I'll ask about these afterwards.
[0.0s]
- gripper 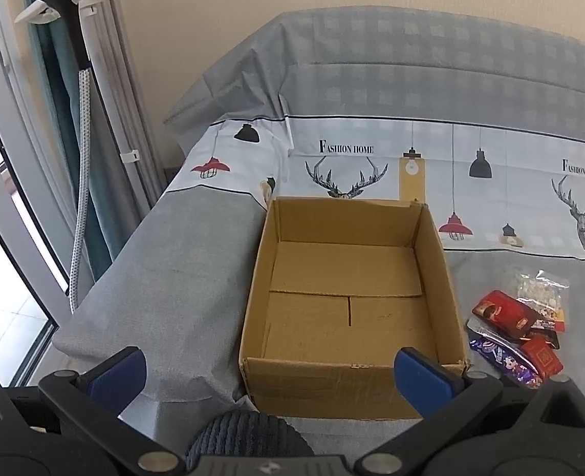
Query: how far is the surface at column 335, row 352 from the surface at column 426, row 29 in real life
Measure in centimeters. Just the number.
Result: 72.8
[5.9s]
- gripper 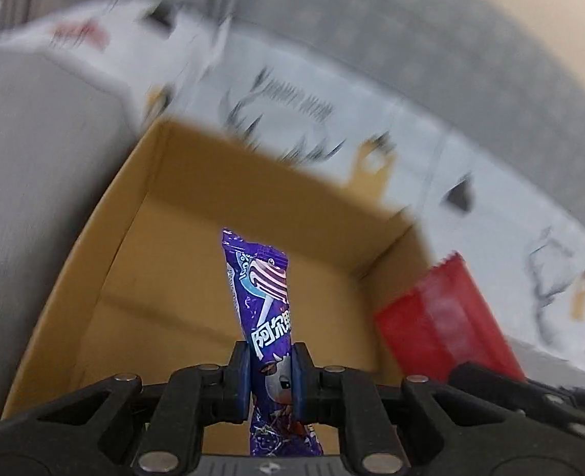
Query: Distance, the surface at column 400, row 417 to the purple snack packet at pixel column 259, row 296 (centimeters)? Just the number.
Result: 7.3
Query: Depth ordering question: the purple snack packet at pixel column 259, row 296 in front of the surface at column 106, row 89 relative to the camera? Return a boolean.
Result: True
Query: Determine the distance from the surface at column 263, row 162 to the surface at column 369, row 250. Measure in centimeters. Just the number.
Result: 15.6
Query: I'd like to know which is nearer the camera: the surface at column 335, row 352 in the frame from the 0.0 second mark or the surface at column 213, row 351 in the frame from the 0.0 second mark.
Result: surface at column 213, row 351 in the frame from the 0.0 second mark
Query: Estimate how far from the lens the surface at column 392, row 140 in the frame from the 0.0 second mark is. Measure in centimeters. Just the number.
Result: 84.9
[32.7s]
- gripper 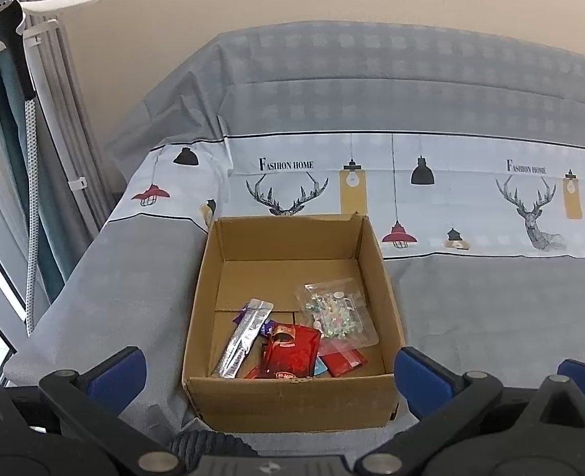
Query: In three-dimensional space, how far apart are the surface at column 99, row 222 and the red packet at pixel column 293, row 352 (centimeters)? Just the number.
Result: 78.4
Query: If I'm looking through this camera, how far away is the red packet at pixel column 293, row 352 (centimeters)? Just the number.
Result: 55.2
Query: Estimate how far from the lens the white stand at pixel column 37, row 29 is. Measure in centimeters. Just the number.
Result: 61.0
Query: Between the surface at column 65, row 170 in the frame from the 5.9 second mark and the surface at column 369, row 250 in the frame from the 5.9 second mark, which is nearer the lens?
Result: surface at column 65, row 170 in the frame from the 5.9 second mark
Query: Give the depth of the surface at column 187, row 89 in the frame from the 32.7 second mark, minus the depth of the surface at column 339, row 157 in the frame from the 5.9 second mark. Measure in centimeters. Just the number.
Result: 28.5
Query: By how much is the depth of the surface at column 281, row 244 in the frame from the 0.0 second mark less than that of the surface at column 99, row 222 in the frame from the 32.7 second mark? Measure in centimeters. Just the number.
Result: 28.5
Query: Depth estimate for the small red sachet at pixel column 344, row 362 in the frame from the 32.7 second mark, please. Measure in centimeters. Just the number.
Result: 55.2
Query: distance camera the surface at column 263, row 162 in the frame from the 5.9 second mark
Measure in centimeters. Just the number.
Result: 35.1
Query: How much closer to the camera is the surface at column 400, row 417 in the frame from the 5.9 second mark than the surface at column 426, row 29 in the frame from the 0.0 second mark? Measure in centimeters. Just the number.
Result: 66.1
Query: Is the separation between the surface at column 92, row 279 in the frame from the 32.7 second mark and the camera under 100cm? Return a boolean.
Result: True
